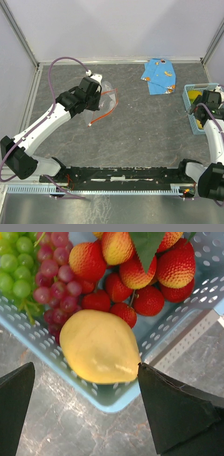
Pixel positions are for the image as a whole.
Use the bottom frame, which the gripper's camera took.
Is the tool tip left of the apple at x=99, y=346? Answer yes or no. yes
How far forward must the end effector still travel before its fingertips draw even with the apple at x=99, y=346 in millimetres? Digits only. 21
